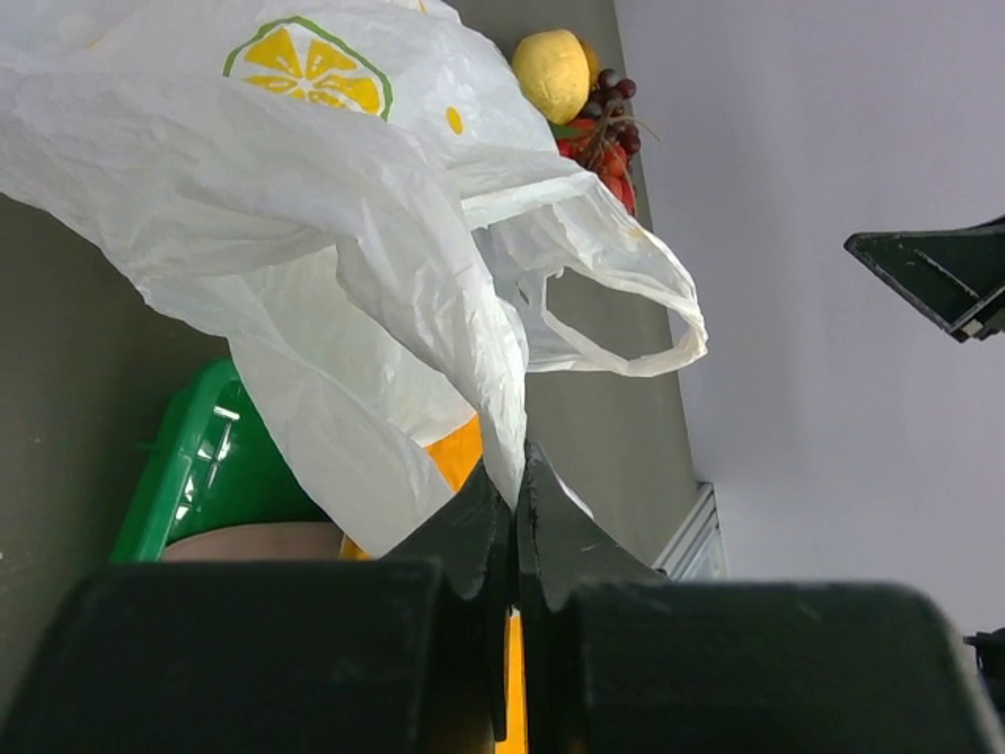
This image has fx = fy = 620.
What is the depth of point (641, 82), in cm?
81.3
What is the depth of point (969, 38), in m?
0.625
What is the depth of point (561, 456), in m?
0.631
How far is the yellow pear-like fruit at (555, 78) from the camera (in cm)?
50.4
